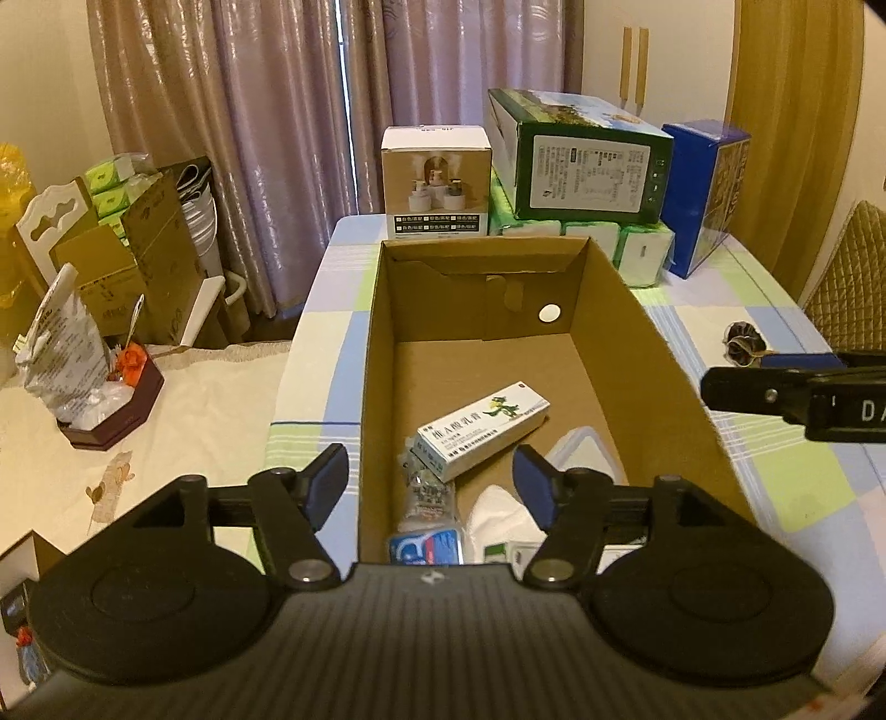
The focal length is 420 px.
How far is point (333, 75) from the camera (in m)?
1.168
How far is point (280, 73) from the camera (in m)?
1.172
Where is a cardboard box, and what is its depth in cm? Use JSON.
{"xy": [567, 156], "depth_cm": 43.5}
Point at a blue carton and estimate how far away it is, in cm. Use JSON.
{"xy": [709, 158], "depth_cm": 43.7}
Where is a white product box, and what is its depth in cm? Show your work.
Pixel: (472, 433)
Opposite edges: (467, 405), (495, 452)
Size in pixels = sqrt((495 - 467)^2 + (452 - 405)^2) = 55 px
True size ≈ 4.6 cm
Distance from the camera = focal length * true size / size in pixels = 420 * 4.6 / 55 = 35.1 cm
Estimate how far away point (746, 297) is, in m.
0.537
